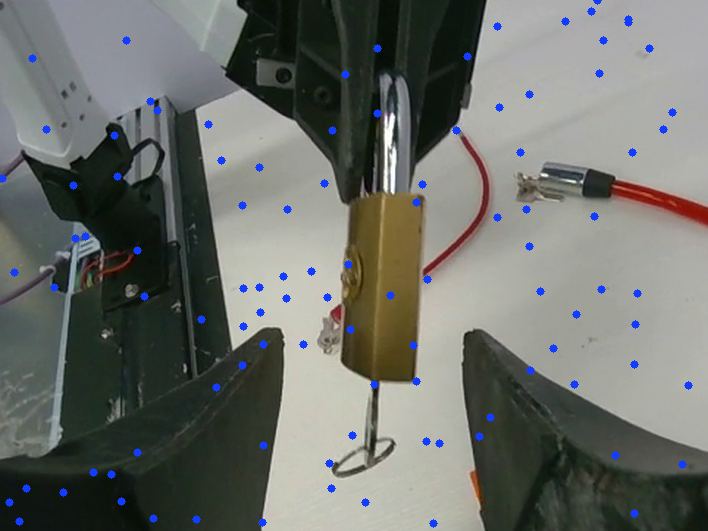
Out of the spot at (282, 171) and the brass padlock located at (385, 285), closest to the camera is the brass padlock located at (385, 285).
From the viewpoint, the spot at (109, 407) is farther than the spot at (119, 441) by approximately 42 centimetres.
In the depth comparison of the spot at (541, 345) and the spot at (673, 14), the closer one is the spot at (541, 345).
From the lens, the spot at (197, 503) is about 8 centimetres away.
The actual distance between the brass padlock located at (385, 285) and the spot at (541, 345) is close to 33 centimetres.
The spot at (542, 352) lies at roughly 41 centimetres from the camera.
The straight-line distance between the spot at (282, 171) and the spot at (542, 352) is 36 centimetres.
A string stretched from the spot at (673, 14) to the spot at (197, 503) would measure 74 centimetres.
